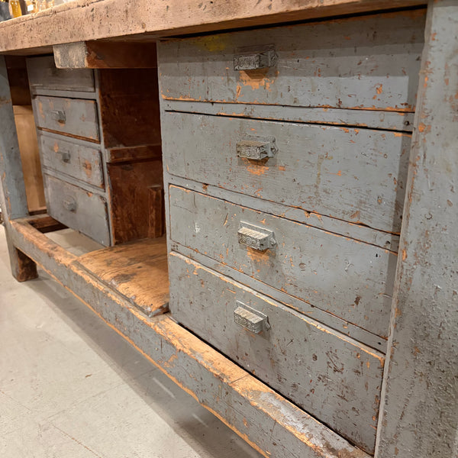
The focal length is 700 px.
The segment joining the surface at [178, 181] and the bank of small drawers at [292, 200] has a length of 32.9 centimetres.
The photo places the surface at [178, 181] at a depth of 141.1 centimetres.
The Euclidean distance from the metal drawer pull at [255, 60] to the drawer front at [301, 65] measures 8.3 centimetres.
